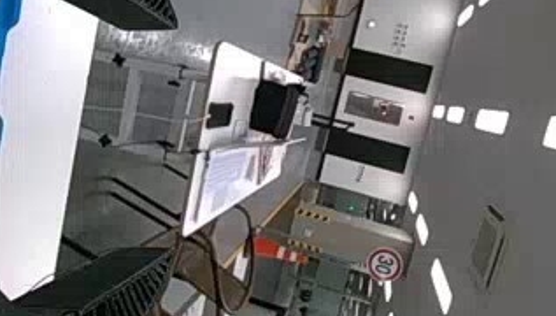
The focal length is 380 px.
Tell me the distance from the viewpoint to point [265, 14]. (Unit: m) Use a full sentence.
The distance between the lens and point [265, 14] is 3.365 m.

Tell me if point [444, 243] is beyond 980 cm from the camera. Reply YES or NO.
NO

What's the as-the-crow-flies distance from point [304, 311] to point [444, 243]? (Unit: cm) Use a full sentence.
The straight-line distance between point [304, 311] and point [444, 243] is 541.6 cm.

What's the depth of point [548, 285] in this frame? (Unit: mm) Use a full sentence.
Along the camera's viewing axis, point [548, 285] is 2632 mm out.

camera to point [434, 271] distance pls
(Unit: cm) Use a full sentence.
The distance between the lens and point [434, 271] is 557.7 cm.

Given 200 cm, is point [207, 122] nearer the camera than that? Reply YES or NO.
YES

